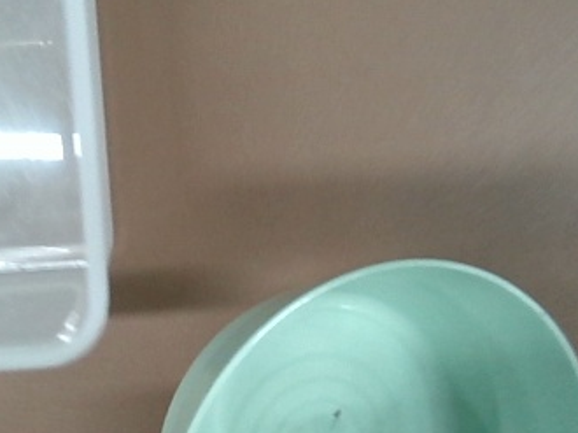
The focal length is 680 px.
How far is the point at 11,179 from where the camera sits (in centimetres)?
23.5

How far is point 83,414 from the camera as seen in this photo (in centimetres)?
24.4

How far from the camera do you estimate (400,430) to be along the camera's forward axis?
20.9cm

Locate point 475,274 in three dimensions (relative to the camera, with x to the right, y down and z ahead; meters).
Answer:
(0.045, 0.015, 0.173)

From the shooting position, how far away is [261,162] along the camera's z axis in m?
0.25

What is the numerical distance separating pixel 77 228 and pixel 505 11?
17.2cm

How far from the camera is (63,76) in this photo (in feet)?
0.78

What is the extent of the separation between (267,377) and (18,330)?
0.240 feet

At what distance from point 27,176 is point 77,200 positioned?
2.0 cm

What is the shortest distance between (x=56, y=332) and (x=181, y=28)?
0.12m

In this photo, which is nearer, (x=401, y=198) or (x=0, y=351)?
(x=0, y=351)

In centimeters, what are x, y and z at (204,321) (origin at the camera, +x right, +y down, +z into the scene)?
(-3.2, 3.9, 24.9)

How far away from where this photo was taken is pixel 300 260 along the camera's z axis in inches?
9.98

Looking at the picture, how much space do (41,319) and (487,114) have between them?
17.3 centimetres

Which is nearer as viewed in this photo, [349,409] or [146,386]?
[349,409]

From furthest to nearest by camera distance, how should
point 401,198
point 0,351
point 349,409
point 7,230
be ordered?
point 401,198 > point 7,230 > point 349,409 > point 0,351

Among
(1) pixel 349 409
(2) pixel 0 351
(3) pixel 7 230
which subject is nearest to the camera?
(2) pixel 0 351

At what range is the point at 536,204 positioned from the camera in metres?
0.27

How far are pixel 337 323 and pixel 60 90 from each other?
0.13 m

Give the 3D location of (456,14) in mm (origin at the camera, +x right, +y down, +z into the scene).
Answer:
(58, -71, 257)

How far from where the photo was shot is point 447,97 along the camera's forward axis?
25.8 centimetres

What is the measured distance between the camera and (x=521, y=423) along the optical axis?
19.8cm
